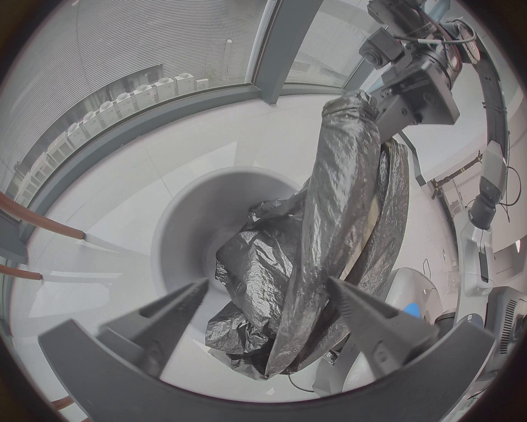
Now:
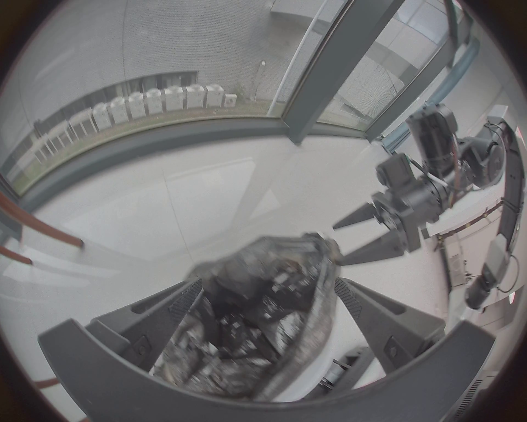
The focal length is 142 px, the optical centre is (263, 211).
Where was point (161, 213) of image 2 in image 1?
[152, 185]
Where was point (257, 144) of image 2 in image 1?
[232, 110]
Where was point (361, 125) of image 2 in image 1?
[339, 82]
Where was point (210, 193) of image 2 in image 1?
[194, 159]
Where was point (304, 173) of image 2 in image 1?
[283, 129]
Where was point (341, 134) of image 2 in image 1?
[317, 91]
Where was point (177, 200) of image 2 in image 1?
[165, 171]
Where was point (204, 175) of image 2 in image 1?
[186, 145]
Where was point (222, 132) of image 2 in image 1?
[196, 106]
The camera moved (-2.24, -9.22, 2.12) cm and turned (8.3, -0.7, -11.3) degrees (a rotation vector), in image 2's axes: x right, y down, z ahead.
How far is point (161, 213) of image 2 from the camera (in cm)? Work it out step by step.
Same point in image 1: (152, 185)
Lens distortion: too large to triangulate
Depth ≈ 35.2 cm
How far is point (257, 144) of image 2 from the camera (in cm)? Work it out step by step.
Same point in image 1: (232, 110)
Lens distortion: too large to triangulate
Depth ≈ 60.9 cm
